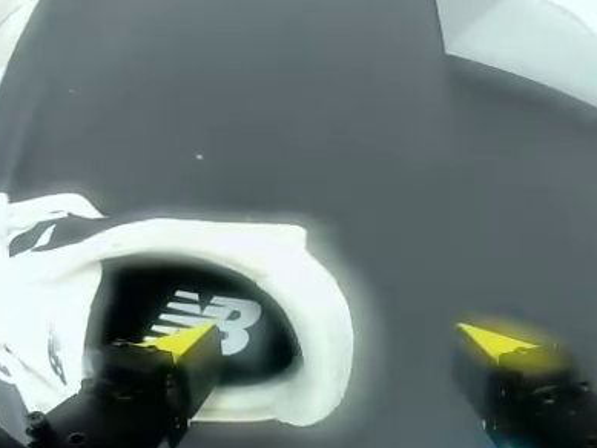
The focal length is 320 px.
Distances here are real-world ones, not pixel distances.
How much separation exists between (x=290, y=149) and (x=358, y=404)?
0.178 meters

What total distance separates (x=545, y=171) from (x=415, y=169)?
13.4 cm

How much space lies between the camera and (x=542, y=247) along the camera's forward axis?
0.215 meters

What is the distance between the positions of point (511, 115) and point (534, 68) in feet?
0.178

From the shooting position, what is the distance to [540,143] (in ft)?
0.719

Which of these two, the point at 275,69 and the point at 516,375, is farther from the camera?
the point at 275,69

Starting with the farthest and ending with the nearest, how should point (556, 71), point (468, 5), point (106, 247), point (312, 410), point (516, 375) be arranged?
point (556, 71)
point (468, 5)
point (106, 247)
point (312, 410)
point (516, 375)

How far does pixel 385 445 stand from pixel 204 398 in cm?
17.7

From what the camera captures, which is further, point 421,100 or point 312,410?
point 421,100

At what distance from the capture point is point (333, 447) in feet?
0.640

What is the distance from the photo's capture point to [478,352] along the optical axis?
8.0cm

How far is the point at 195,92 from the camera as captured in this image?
199 millimetres

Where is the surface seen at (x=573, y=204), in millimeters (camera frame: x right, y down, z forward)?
(252, -16, 220)

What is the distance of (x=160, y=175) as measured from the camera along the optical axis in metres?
0.195

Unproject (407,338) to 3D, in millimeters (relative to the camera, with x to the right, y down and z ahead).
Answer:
(72, 79, 203)

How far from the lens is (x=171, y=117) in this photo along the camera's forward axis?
19.7cm

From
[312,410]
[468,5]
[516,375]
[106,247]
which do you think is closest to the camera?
[516,375]

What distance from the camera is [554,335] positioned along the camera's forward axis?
0.699 ft

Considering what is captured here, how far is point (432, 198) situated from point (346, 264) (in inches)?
2.95

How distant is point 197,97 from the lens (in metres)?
0.199

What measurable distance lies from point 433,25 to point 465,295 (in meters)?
0.219

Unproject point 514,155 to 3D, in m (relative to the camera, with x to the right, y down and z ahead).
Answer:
(0.174, -0.055, 0.216)

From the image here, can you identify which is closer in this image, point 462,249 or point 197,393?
point 197,393
